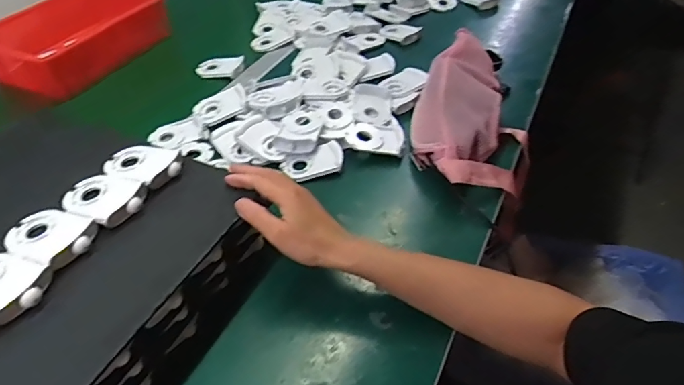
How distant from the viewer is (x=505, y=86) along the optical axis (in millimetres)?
756

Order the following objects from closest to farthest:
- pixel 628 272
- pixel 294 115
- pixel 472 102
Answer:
pixel 472 102 → pixel 294 115 → pixel 628 272

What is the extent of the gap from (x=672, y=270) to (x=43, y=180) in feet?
3.825

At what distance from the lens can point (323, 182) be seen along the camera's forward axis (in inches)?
25.81

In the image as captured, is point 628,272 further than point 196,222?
Yes

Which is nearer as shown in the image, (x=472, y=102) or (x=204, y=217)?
(x=204, y=217)

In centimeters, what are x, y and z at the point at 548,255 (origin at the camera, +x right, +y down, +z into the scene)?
(50.1, 15.4, 116.2)

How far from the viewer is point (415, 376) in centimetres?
43.3

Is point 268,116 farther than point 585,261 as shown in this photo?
No

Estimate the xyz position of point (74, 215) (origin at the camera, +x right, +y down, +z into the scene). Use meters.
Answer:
(-0.265, 0.023, 0.475)

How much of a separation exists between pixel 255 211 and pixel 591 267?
0.944 m

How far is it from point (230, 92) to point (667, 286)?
996mm

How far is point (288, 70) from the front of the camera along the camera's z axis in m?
0.856

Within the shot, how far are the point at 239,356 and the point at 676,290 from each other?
98.9 centimetres

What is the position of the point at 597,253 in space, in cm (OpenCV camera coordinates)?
(59.2, 14.0, 110.8)

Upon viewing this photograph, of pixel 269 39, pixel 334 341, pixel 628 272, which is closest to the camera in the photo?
pixel 334 341

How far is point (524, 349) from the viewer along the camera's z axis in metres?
0.425

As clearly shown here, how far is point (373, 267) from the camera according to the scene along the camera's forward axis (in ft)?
1.489

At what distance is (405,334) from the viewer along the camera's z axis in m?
0.465

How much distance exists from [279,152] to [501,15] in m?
0.573

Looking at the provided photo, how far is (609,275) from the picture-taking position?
1.099m

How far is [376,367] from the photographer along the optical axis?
0.445m

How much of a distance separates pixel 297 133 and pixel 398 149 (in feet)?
0.474
